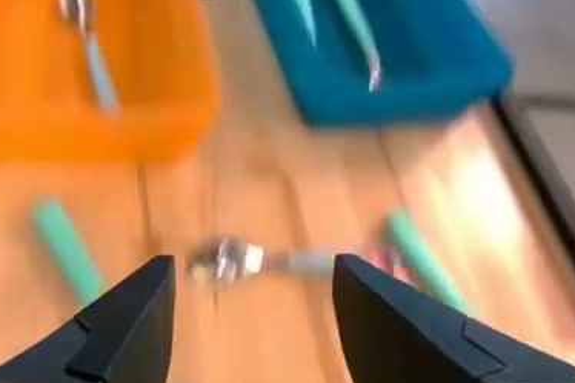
- Were the teal handle at 63,249 exchanged with an item placed at the very middle of the picture, in which direction, left or right, would the teal handle at 63,249 be carried?
A: right B: left
- A
- To crop away whatever lies beyond the teal handle at 63,249, on the side opposite the silver spoon at 245,257, which edge of the image would you trim, right or left?
A: right B: left
- B
